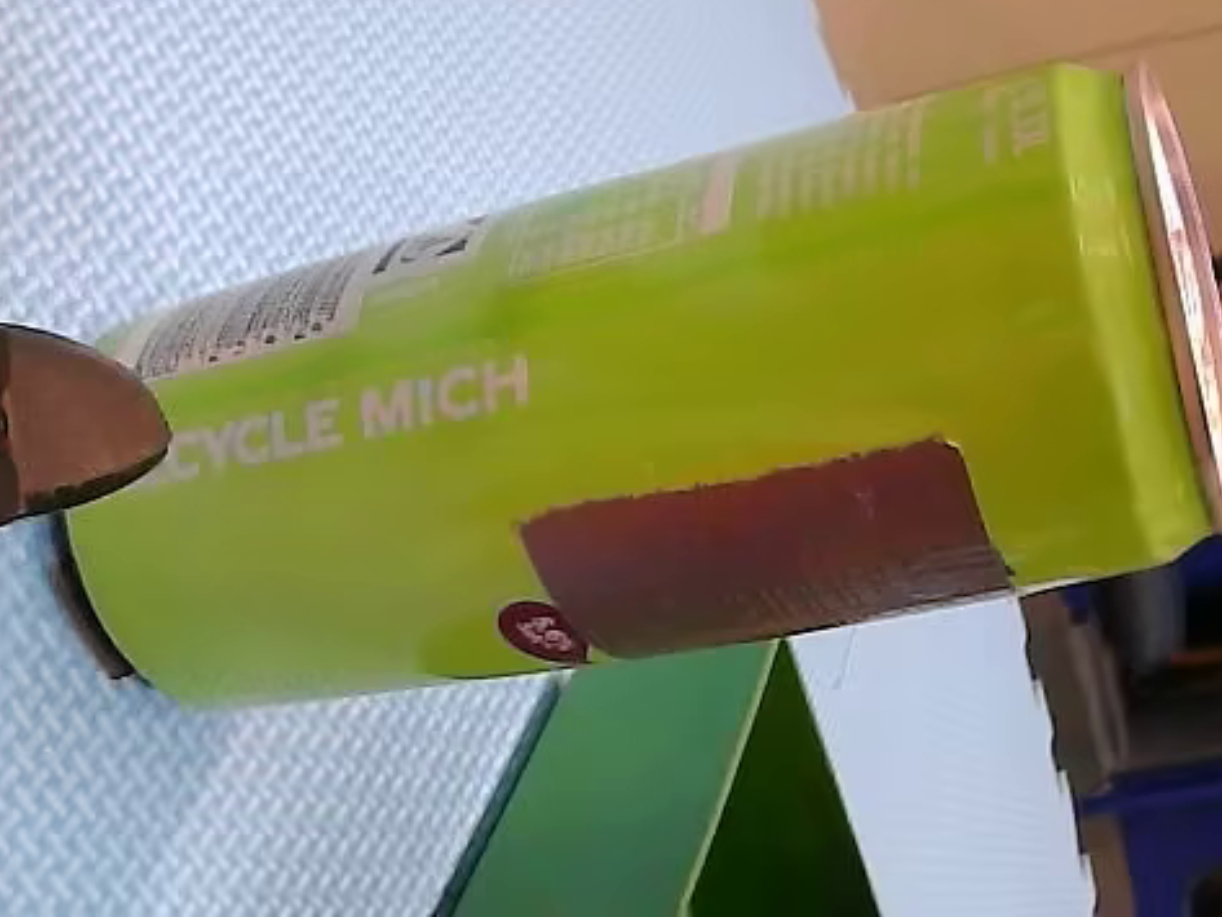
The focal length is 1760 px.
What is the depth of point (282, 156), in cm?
29.1
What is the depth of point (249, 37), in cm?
29.0
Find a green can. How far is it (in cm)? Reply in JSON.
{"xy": [716, 378], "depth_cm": 17.4}
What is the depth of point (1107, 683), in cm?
295.3
